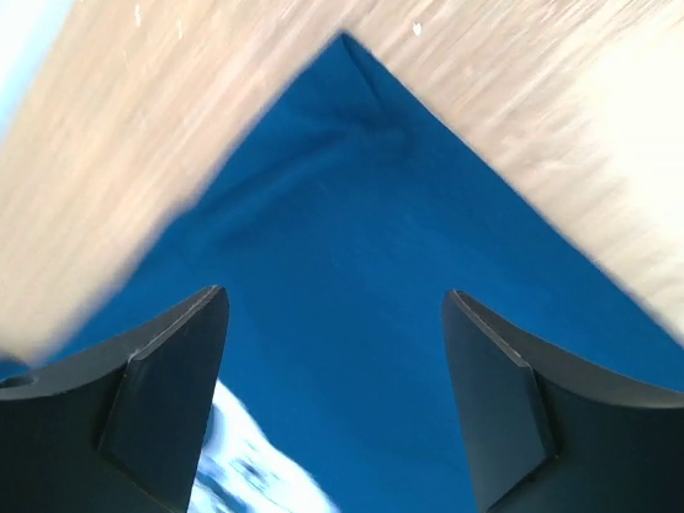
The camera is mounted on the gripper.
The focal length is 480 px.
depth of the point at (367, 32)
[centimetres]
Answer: approx. 28.4 cm
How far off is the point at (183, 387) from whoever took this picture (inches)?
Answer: approx. 4.3 in
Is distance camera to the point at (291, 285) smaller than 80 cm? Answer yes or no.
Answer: yes
